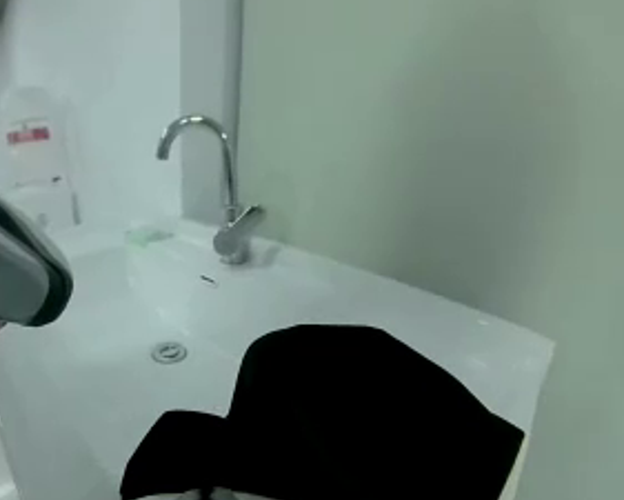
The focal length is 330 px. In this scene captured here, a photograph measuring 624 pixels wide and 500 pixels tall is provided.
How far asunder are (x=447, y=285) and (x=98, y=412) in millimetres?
594

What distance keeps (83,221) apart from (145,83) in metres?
0.869

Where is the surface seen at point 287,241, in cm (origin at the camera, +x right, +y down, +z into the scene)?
(-5.5, -2.1, 78.1)

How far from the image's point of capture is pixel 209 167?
798mm

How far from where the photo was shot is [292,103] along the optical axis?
72.1 centimetres

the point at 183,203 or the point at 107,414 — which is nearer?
the point at 107,414

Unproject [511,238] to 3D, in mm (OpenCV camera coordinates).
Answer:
(309, -25, 519)

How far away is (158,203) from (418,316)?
2.295 feet

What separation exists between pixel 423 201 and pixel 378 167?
10.1cm

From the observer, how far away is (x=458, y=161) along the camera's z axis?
55.0 cm

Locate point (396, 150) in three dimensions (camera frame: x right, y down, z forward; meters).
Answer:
(0.149, -0.174, 0.607)

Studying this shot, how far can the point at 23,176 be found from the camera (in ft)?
3.856

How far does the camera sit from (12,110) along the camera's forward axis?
43.34 inches

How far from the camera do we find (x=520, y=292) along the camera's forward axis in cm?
51.9

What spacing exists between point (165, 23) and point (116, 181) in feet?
1.739

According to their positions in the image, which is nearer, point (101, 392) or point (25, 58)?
point (101, 392)

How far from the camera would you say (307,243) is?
752mm

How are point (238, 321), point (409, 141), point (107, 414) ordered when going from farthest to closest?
point (409, 141), point (238, 321), point (107, 414)

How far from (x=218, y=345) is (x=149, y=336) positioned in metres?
0.142

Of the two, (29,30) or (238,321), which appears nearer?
(238,321)

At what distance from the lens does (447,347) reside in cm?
42.0

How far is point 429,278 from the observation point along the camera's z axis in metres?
0.602

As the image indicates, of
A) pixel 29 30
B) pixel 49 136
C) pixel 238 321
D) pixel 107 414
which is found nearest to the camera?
pixel 107 414
